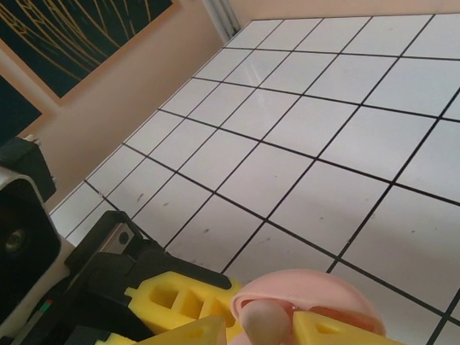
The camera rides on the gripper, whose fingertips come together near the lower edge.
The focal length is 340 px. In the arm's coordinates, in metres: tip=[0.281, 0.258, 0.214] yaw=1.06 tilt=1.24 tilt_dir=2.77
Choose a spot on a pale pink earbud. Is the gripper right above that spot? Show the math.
Pale pink earbud: pixel (264, 335)
Where the gripper would land: (261, 334)
Offset right in the image: about 0.001 m
Offset up in the image: about 0.000 m
Image right, in the arm's axes = (cos(yaw), sin(yaw)) = (cos(1.06), sin(1.06)) = (0.489, 0.872)
Image up, in the arm's axes = (-sin(yaw), cos(yaw)) = (-0.872, 0.489)
Move = offset right * image right + offset up * image up = 0.001 * (0.489, 0.872) + 0.000 * (-0.872, 0.489) = (0.000, 0.001) m
Goal = tip + move = (0.281, 0.258) + (0.000, 0.001) = (0.281, 0.259) m
Distance to move = sqrt(0.000^2 + 0.001^2) = 0.001 m
Lined up (within 0.02 m)? 0.001 < 0.02, so yes
